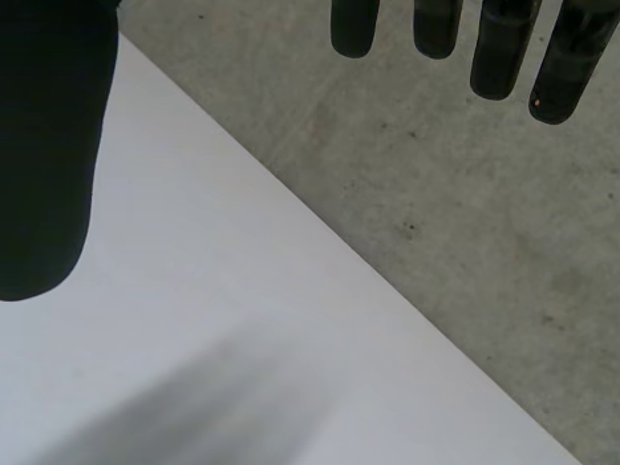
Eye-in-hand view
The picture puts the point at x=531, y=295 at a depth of 63 cm.
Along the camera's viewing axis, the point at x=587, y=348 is 62 cm out.
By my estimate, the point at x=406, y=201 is 68 cm from the camera.
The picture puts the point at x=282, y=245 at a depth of 63 cm.
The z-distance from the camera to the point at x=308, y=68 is 70 cm.
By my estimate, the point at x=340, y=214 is 72 cm from the camera.
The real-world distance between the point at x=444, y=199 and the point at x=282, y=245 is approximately 21 cm.
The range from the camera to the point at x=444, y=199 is 66 cm.
